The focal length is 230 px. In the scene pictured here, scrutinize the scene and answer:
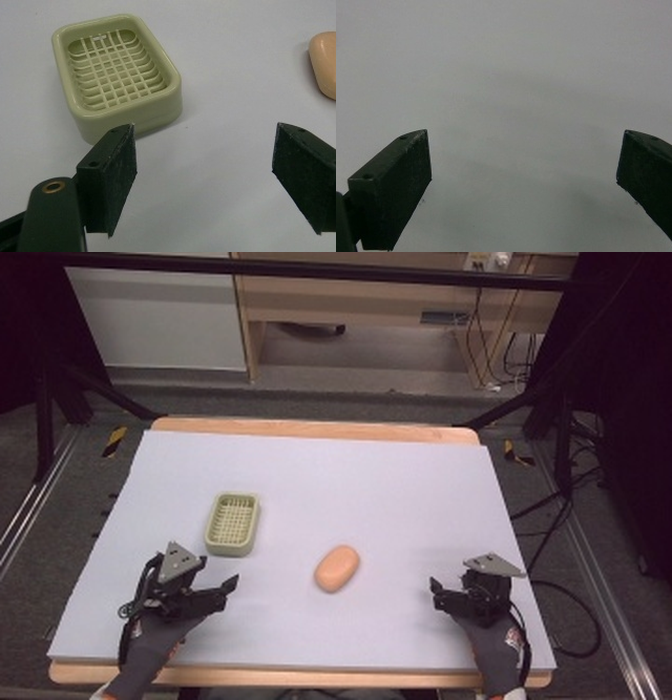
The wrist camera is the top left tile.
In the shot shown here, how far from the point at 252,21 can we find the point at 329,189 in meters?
0.266

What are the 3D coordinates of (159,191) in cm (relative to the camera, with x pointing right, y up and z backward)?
(-0.6, -4.5, -15.6)

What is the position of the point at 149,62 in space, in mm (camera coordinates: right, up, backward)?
(-16, 57, -204)

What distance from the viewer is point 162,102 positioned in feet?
0.552

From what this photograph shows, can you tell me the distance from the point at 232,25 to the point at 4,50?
25.5cm

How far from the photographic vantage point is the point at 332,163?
66mm

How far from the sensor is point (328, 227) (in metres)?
0.069

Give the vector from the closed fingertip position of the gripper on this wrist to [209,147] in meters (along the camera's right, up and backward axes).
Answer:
(0.016, -0.009, -0.062)

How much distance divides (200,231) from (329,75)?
0.574 feet

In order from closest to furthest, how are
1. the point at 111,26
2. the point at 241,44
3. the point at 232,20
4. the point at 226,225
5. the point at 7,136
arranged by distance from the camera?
the point at 226,225
the point at 7,136
the point at 111,26
the point at 241,44
the point at 232,20

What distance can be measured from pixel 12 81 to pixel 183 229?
205mm

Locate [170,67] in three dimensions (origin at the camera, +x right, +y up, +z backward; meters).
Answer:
(0.002, 0.046, -0.181)

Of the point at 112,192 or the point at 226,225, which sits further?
the point at 226,225

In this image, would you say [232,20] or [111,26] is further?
[232,20]

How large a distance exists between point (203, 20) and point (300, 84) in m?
0.141

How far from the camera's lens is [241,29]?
268mm

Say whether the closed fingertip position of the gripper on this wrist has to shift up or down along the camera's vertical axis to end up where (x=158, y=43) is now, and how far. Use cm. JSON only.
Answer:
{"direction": "up", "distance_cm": 8.0}

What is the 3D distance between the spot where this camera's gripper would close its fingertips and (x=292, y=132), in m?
0.042

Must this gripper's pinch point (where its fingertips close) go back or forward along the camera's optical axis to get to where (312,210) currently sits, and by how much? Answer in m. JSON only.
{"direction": "back", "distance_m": 0.039}

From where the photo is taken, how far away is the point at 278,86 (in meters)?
0.212

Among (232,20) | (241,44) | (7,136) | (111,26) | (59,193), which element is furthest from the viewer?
(232,20)

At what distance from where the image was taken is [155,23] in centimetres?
27.6

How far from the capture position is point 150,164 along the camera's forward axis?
0.552 ft

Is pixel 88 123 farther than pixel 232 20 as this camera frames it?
No

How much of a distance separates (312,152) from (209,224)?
3.54 inches

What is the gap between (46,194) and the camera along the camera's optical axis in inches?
2.59

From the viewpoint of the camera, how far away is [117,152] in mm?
80
